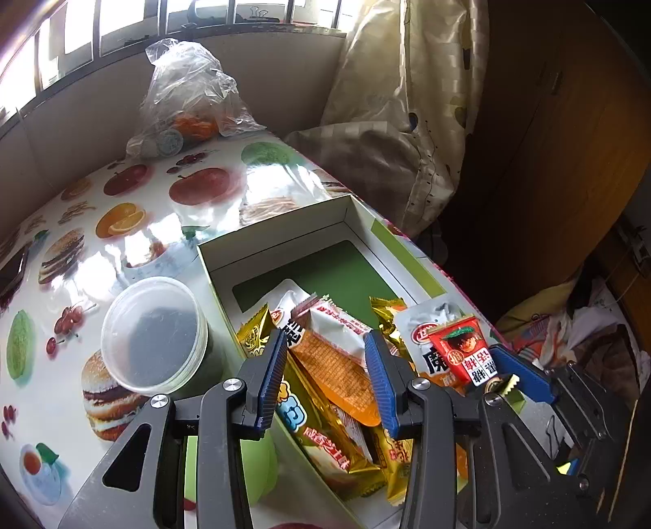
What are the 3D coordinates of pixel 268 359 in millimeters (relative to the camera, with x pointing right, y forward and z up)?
(-22, 93, -34)

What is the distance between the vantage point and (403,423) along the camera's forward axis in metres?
0.06

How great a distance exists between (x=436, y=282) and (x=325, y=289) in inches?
3.53

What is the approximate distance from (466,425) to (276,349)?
0.261ft

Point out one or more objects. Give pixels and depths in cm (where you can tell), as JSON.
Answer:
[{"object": "crumpled clear plastic bag", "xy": [183, 97]}, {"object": "round clear plastic tub", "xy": [150, 333]}, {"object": "green bowl", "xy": [256, 460]}, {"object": "red packet", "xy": [464, 346], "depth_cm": 12.8}]

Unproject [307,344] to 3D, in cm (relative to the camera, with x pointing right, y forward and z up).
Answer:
(-1.1, 16.2, -4.7)

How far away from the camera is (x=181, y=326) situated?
0.11 meters

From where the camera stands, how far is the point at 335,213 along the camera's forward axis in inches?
9.31

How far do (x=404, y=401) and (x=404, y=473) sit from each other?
9.1 centimetres

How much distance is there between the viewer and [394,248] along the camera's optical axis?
0.681 feet

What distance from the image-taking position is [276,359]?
0.316 feet

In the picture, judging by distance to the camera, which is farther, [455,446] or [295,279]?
[295,279]

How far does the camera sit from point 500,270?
28.28 inches

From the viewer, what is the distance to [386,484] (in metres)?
0.10

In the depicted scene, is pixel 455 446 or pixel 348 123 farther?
pixel 348 123

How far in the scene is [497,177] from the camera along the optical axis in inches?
23.87

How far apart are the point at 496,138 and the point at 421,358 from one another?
73.8cm

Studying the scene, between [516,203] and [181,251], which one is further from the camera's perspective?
[516,203]
